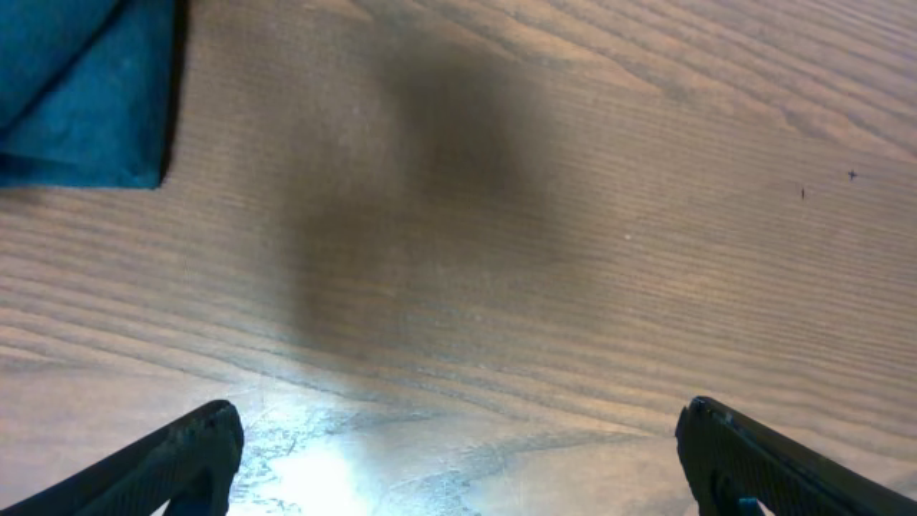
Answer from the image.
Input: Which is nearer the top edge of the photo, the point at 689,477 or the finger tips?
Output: the finger tips
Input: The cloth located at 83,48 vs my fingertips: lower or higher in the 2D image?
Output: higher
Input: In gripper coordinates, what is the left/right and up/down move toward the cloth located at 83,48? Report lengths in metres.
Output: left: 0.135 metres and up: 0.067 metres
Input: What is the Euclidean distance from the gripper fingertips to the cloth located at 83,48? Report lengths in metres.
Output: 0.187 metres
